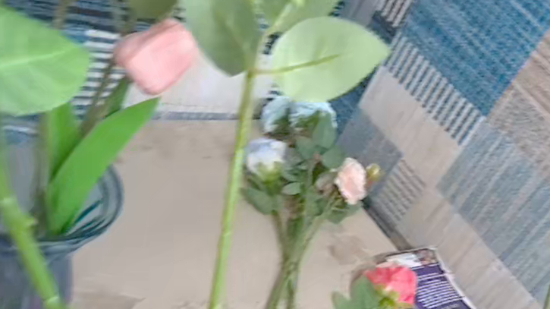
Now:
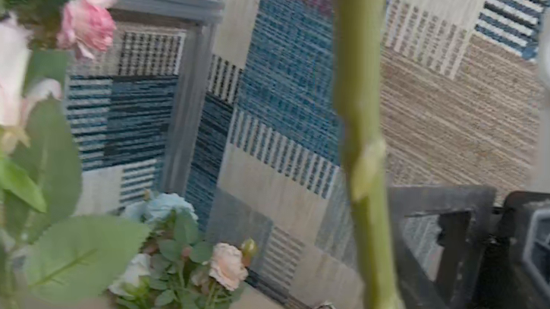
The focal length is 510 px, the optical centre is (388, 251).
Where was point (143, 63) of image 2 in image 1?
out of view
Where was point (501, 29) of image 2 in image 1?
out of view
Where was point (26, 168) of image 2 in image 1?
out of view
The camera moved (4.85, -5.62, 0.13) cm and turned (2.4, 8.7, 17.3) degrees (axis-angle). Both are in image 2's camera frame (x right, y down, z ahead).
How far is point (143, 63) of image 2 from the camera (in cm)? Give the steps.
Match in image 1: out of view, so can't triangulate
Depth ~ 78.7 cm
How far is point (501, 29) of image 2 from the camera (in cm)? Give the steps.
Match in image 1: out of view, so can't triangulate
Depth ~ 67.1 cm
